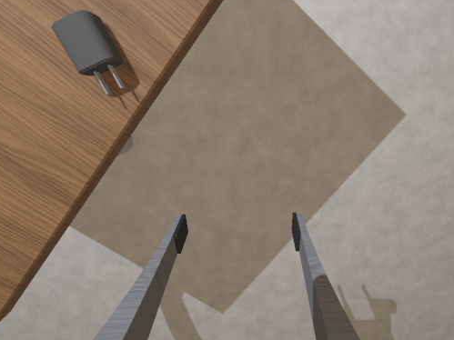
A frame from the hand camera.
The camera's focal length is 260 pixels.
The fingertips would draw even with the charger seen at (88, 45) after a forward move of 4.3 inches.
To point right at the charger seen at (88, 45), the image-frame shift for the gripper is up.
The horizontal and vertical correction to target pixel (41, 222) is 8.1 inches left and 2.9 inches down.
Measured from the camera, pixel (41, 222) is 10.3 inches away.
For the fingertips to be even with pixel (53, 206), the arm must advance 4.2 inches.
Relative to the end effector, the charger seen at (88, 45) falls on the left.
